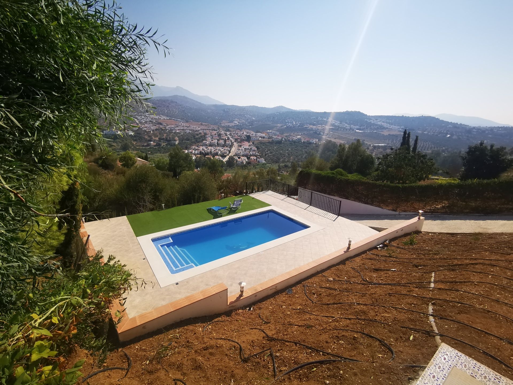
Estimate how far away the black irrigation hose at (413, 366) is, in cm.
290.0
